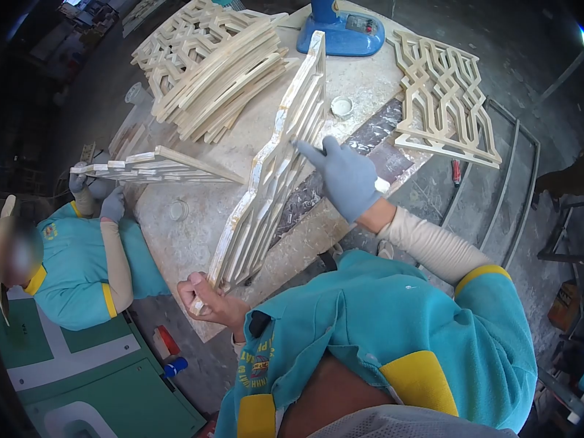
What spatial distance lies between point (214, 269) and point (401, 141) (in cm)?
49.4

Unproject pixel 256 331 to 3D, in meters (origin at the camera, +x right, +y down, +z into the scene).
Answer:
(-0.048, 0.150, 0.270)

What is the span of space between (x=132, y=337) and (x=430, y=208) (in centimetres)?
254.1

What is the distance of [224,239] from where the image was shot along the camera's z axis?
0.919 ft

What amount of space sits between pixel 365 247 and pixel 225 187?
3.213 feet

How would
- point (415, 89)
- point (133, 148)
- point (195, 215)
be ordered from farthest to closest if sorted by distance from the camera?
point (133, 148) → point (195, 215) → point (415, 89)

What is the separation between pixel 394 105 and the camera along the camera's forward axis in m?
0.523

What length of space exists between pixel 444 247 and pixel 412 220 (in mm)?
65

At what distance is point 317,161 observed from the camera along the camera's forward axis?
32.4 cm

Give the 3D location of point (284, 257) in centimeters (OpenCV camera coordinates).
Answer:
(-2.0, 9.9, 56.9)

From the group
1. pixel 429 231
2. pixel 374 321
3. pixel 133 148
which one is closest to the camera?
pixel 374 321

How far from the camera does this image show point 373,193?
31.6cm

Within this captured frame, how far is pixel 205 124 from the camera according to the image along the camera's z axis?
0.549 meters

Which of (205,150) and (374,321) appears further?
(205,150)

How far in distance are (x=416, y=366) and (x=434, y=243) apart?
0.211m

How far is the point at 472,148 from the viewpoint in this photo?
426 mm

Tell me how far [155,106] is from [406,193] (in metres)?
1.369

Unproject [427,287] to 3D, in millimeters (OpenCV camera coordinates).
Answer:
(153, 77, 210)

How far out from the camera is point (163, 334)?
157.1 cm

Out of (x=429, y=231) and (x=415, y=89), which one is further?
(x=415, y=89)

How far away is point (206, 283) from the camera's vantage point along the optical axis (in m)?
0.269

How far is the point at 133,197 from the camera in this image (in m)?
0.719

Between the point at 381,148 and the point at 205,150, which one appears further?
the point at 205,150
